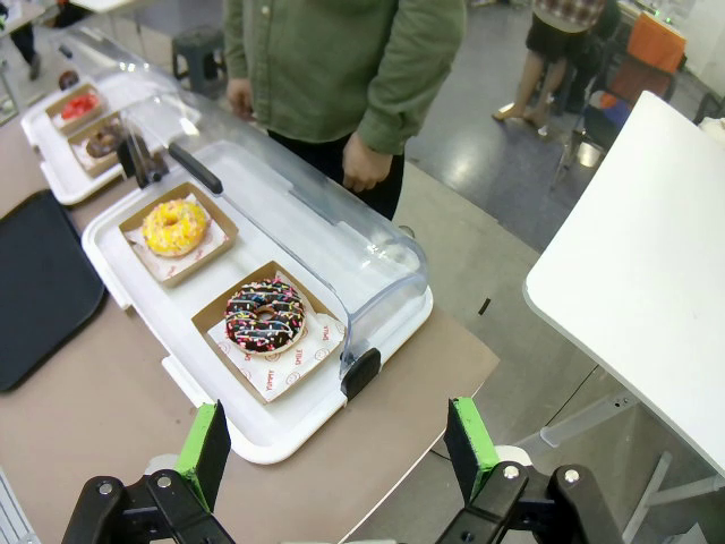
Q1. Kindly provide the distance between point (x=182, y=202) and point (x=452, y=302).
Options: 121.3 cm | 201.6 cm
A1. 121.3 cm

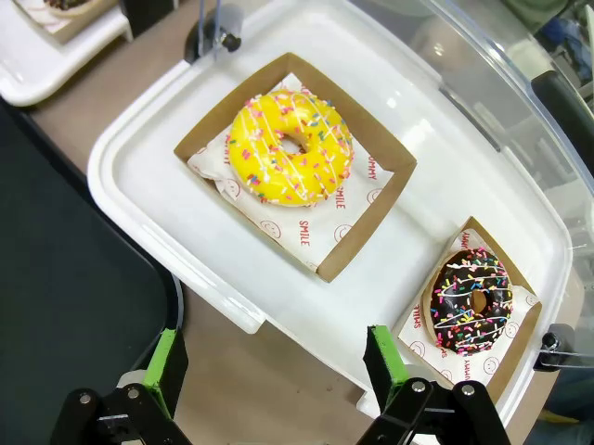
Q2. Kindly provide the distance between point (x=176, y=355) and point (x=252, y=258).
Options: 19.4 cm | 13.0 cm
A2. 13.0 cm

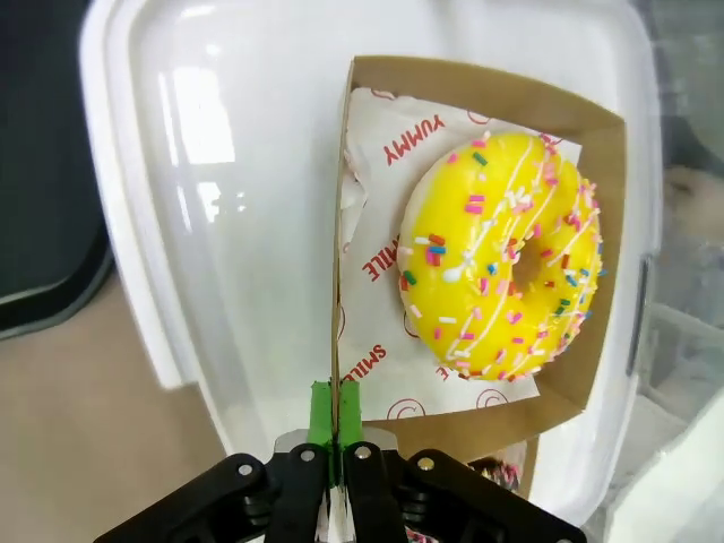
Q3. Kindly provide the distance between point (x=542, y=79) and point (x=294, y=309).
Options: 26.2 cm | 18.0 cm | 38.1 cm | 55.4 cm
A3. 18.0 cm

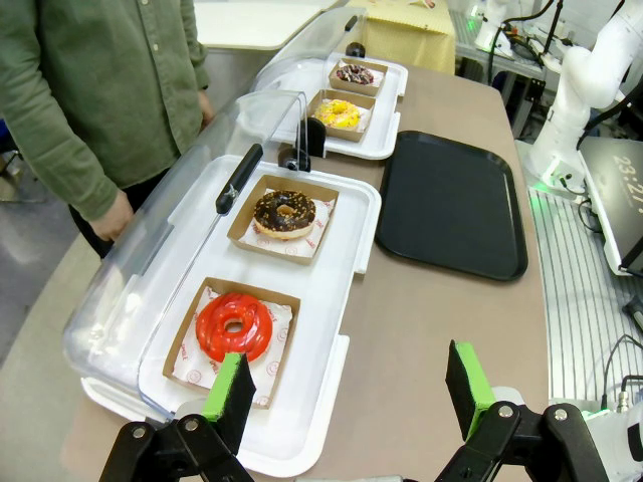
Q4. Kindly provide the distance between point (x=438, y=132) and point (x=80, y=287).
Options: 159.4 cm | 100.5 cm | 252.7 cm
A4. 159.4 cm

